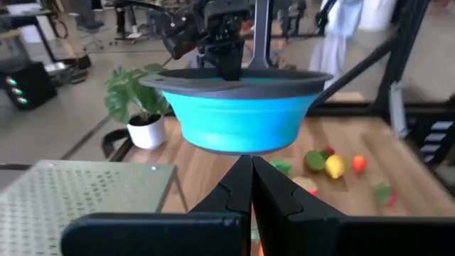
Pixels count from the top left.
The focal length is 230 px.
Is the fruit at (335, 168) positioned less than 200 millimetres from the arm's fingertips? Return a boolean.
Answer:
False
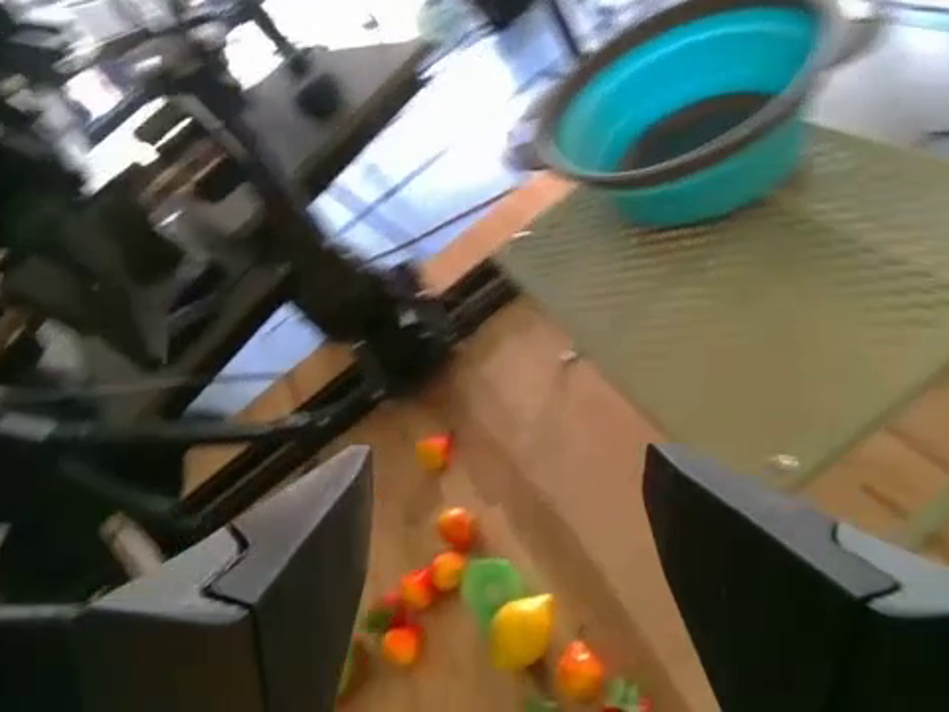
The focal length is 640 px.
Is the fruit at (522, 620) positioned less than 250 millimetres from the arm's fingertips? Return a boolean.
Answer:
False
